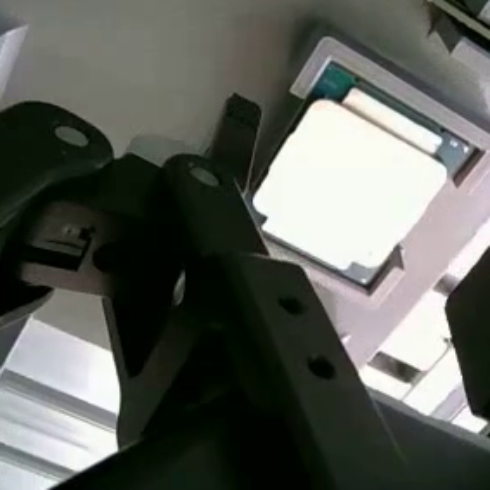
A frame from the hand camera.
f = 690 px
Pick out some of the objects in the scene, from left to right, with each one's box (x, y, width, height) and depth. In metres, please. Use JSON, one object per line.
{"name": "white square block", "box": [255, 100, 192, 170], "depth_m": 0.187}
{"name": "white square block", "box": [381, 293, 69, 79], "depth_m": 0.244}

